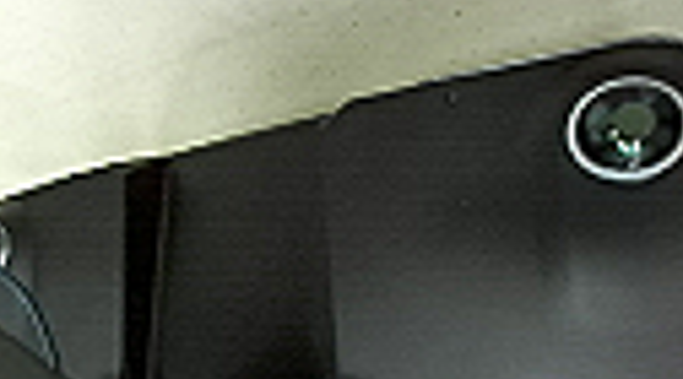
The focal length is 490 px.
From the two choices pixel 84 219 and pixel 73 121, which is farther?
pixel 73 121

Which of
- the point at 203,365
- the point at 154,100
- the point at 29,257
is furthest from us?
the point at 154,100

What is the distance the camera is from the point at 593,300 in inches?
10.21

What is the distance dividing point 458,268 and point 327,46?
1.485 ft

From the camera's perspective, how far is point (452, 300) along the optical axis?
11.28 inches

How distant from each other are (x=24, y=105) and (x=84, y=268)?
2.047 ft

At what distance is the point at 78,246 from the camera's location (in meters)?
0.435

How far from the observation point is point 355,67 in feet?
2.127

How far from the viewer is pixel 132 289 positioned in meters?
0.409

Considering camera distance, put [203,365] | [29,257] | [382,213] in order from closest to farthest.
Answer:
[382,213]
[203,365]
[29,257]

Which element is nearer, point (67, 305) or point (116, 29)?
point (67, 305)

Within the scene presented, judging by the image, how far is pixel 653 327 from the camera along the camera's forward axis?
0.248 meters

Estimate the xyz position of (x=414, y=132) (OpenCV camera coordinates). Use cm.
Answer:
(4.5, -3.5, 31.0)

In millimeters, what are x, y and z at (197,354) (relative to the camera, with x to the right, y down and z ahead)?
(-119, 137, 395)

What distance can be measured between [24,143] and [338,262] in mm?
830

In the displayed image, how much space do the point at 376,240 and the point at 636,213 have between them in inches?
5.47

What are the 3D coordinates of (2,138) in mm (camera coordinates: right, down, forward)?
(-651, -100, 909)

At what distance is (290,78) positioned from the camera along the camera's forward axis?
0.683 metres

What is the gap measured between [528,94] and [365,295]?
0.150m

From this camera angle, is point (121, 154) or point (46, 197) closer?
point (46, 197)

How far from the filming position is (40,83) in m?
0.869

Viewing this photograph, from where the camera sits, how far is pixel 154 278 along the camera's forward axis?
0.425 meters

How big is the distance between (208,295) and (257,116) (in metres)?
0.352
